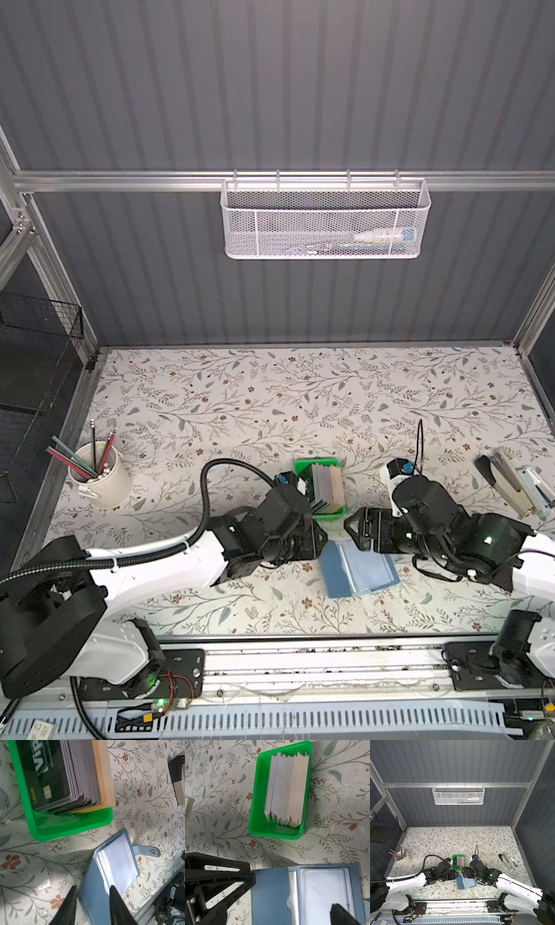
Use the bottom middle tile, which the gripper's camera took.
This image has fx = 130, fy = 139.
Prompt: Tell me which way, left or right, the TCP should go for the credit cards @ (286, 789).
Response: right

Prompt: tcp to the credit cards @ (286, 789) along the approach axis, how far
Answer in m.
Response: 0.126

